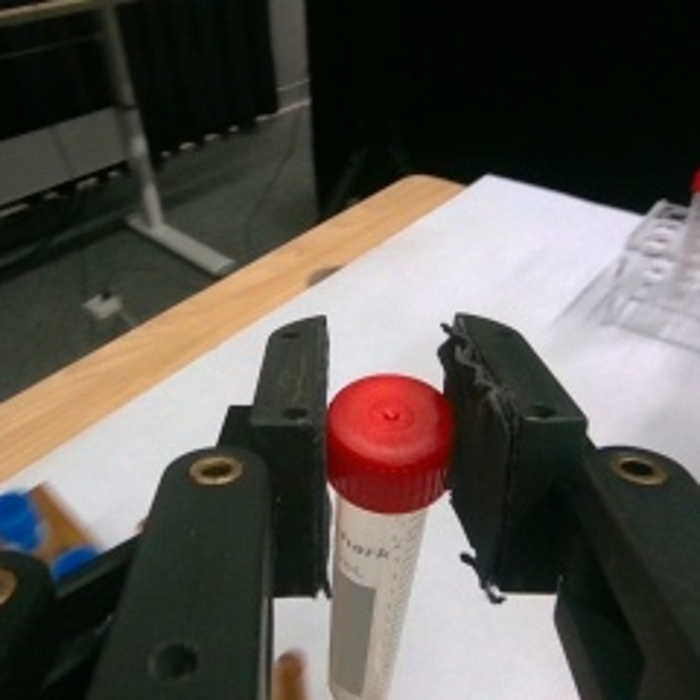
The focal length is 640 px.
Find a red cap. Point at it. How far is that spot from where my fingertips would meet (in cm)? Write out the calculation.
Where the fingertips would meet: pixel (383, 393), depth ≈ 11.4 cm
Red cap: pixel (392, 415), depth ≈ 9.2 cm
Ahead = object depth − fingertip depth = 9.2 − 11.4 = -2.2 cm
Right of the fingertips ≈ -0.1 cm
Down from the fingertips ≈ 0.2 cm
Total distance = √(ahead² + right² + down²) = √((-2.2)² + (-0.1)² + 0.2²) = 2.2 cm
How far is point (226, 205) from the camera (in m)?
2.10
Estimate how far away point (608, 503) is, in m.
0.07
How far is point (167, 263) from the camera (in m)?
1.81
